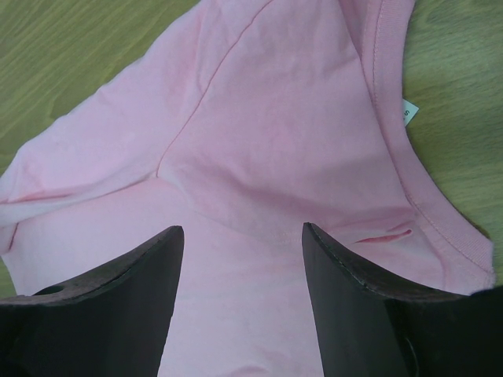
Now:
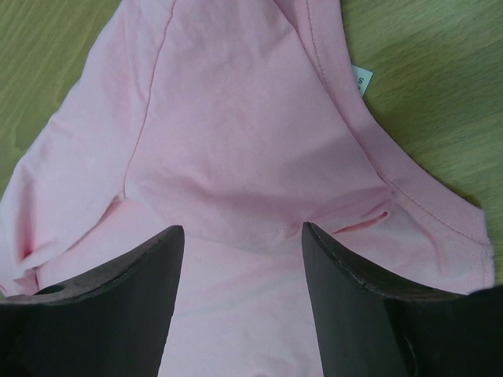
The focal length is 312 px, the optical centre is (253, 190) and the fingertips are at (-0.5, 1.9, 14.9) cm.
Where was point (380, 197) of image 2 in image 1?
[404, 217]
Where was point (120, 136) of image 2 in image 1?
[167, 118]
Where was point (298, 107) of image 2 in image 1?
[347, 125]
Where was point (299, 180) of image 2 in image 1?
[333, 189]
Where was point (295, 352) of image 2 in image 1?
[293, 347]
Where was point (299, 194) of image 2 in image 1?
[329, 202]
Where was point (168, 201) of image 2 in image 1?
[202, 187]
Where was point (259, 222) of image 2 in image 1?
[288, 221]
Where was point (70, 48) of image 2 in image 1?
[130, 36]
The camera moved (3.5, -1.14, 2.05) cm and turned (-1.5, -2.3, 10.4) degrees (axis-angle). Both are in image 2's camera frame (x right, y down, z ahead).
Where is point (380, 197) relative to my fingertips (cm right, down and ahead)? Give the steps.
In image 1: (404, 217)
Lens distortion: small
Corrected for the turn = (404, 217) rotated by (1.5, 2.3, -10.4) degrees = (421, 180)
Shift in x = 421 - 380 = 41 px
Pixels from centre = 421 - 253 = 168 px
Depth = (focal length * move right - pixels from centre * move ahead) / shift = (312 * 3.5 - 168 * 2.05) / 41 = (1092 - 344.4) / 41 = 747.6 / 41 = 18.2 cm
Right of the camera = (x - centre x) * depth / focal length = (380 - 253) * 18.2 / 312 = 7.4 cm
Down from the camera = (y - centre y) * depth / focal length = (197 - 190) * 18.2 / 312 = 0.4 cm
Offset = (right, down, depth) - fingertips = (7.4, 0.4, 18.2) - (-0.5, 1.9, 14.9) = (7.9, -1.5, 3.3) cm
Would closing now pinch that exact spot? no
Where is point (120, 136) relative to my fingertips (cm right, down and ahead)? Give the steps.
In image 1: (167, 118)
Lens distortion: small
Corrected for the turn = (167, 118) rotated by (1.5, 2.3, -10.4) degrees = (168, 126)
Shift in x = 168 - 120 = 48 px
Pixels from centre = 168 - 253 = -85 px
Depth = (focal length * move right - pixels from centre * move ahead) / shift = (312 * 3.5 - (-85) * 2.05) / 48 = (1092 - (-174.25)) / 48 = 1266.25 / 48 = 26.4 cm
Right of the camera = (x - centre x) * depth / focal length = (120 - 253) * 26.4 / 312 = -11.3 cm
Down from the camera = (y - centre y) * depth / focal length = (136 - 190) * 26.4 / 312 = -4.6 cm
Offset = (right, down, depth) - fingertips = (-11.3, -4.6, 26.4) - (-0.5, 1.9, 14.9) = (-10.8, -6.5, 11.5) cm
Would closing now pinch that exact spot? no
